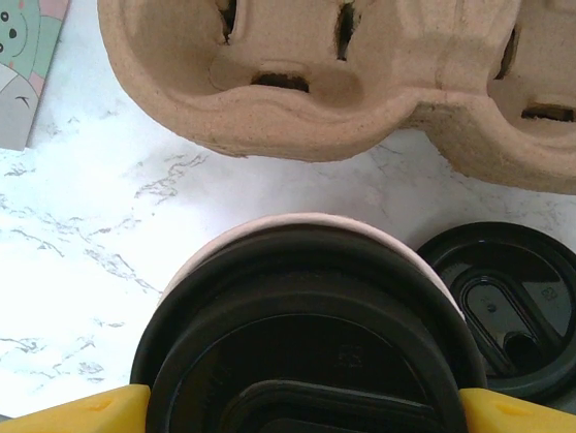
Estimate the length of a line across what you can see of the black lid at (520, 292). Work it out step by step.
Actual size ≈ 8.0 cm
Endpoints: (484, 222), (574, 394)
Apparent size = √((574 - 484)² + (394 - 222)²) = 194 px
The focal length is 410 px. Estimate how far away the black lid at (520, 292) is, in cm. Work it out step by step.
Depth = focal length × actual size / apparent size = 410 × 8.0 / 194 = 16.9 cm
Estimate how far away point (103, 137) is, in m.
0.211
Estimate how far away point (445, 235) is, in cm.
19.6
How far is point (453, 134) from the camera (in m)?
0.141
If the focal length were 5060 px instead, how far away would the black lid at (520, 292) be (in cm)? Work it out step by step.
Depth = focal length × actual size / apparent size = 5060 × 8.0 / 194 = 208.7 cm
